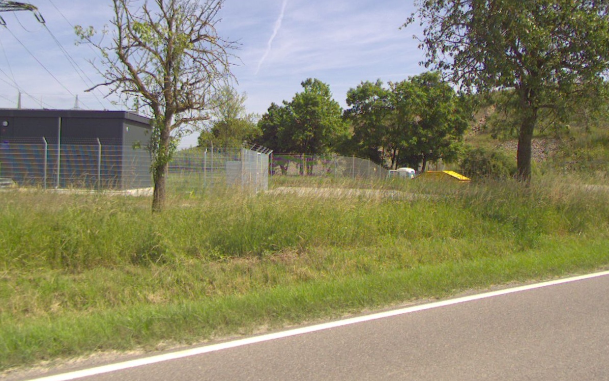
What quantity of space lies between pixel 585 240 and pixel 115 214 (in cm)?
929

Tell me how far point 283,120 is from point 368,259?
59.7 m

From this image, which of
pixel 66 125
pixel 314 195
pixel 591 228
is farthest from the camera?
pixel 66 125

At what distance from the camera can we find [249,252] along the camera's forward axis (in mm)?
7548

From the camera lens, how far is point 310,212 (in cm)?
867

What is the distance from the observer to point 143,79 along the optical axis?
717cm

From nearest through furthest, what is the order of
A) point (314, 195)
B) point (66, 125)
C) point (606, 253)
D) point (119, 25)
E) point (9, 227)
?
point (9, 227)
point (119, 25)
point (314, 195)
point (606, 253)
point (66, 125)

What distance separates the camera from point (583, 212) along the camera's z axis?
509 inches

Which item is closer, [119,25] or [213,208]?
[119,25]

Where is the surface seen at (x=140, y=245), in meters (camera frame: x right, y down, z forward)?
(-2.30, 0.73, 6.88)

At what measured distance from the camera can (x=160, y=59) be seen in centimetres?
737

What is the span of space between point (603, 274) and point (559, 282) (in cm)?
116

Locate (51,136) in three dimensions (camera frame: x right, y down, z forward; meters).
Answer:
(-12.48, -2.51, 23.53)

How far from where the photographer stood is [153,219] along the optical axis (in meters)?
7.00

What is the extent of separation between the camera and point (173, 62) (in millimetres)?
7001

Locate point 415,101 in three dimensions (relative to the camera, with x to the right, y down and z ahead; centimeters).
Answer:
(1084, -847, 5006)

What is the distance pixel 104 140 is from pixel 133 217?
1782 centimetres

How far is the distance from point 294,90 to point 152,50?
205 ft

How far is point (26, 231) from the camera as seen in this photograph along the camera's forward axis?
602 centimetres

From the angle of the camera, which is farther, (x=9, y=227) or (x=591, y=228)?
(x=591, y=228)

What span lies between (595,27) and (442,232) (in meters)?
6.58

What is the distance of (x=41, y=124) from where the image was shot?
77.2ft

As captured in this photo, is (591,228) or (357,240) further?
(591,228)
